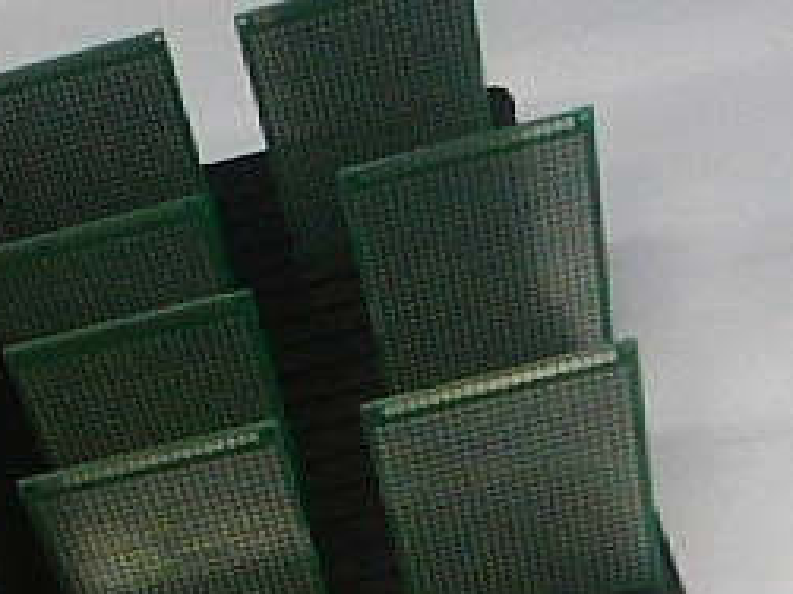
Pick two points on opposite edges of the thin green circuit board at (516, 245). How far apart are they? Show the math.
Real size ≈ 5.9 cm
Edge pixels: (364, 281), (601, 226)
Size in the image = √((601 - 364)² + (281 - 226)²) = 243 px
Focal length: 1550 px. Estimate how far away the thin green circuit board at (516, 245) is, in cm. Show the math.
Distance = focal length × real size / size in the image = 1550 × 5.9 / 243 = 37.6 cm
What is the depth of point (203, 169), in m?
0.459
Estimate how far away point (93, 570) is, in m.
0.354
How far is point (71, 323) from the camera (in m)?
0.386
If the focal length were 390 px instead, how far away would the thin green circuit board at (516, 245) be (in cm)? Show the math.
Distance = focal length × real size / size in the image = 390 × 5.9 / 243 = 9.5 cm
